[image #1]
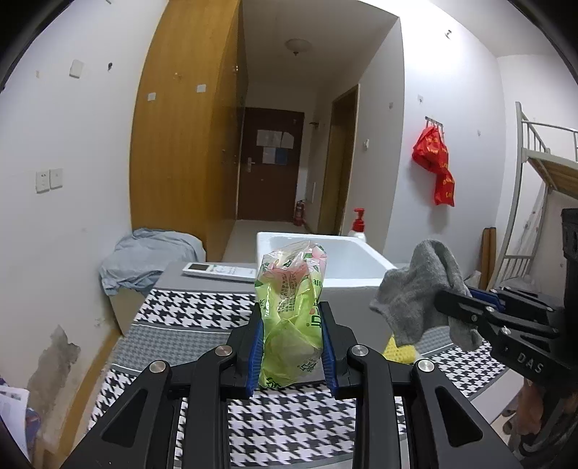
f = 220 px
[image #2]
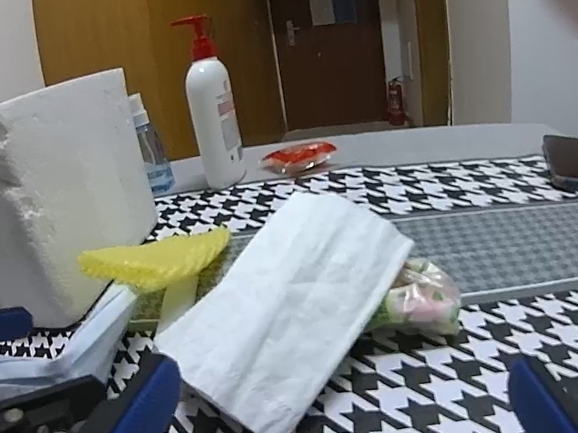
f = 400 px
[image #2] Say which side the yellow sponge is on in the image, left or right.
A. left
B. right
A. left
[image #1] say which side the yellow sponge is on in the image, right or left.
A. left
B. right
B. right
